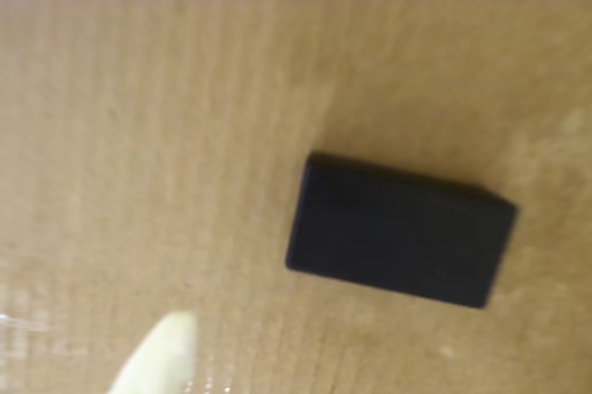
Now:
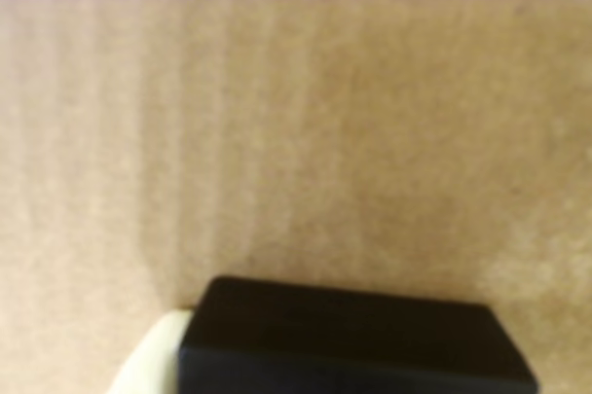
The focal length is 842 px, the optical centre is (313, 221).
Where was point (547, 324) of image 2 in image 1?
[535, 209]
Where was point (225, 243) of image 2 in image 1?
[332, 132]
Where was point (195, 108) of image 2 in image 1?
[327, 35]
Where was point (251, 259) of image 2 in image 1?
[347, 145]
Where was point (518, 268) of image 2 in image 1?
[517, 163]
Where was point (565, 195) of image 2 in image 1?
[547, 110]
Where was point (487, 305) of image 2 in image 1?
[497, 189]
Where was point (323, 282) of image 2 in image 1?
[392, 165]
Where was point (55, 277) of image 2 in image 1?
[216, 151]
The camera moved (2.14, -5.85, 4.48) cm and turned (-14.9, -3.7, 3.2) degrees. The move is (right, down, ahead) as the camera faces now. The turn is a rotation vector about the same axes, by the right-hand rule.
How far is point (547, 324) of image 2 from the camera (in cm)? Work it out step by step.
Same point in image 1: (535, 209)
Lens distortion: small
With the camera's turn undone = (535, 209) rotated by (14.9, 3.7, -3.2) degrees = (598, -33)
Disparity in y = -33 - 324 = -357 px
Pixels from centre = -33 - 221 = -254 px
Depth = (focal length · move down - pixels from centre · move ahead) / disparity = (842 · (-5.85) - (-254) · 4.48) / (-357) = (-4925.7 - (-1137.92)) / (-357) = -3787.78 / (-357) = 10.6 cm
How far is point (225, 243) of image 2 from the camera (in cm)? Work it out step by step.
Same point in image 1: (332, 132)
Lens distortion: small
With the camera's turn undone = (332, 132) rotated by (14.9, 3.7, -3.2) degrees = (378, -104)
Disparity in y = -104 - 243 = -347 px
Pixels from centre = -104 - 221 = -325 px
Depth = (focal length · move down - pixels from centre · move ahead) / disparity = (842 · (-5.85) - (-325) · 4.48) / (-347) = (-4925.7 - (-1456)) / (-347) = -3469.7 / (-347) = 10.0 cm
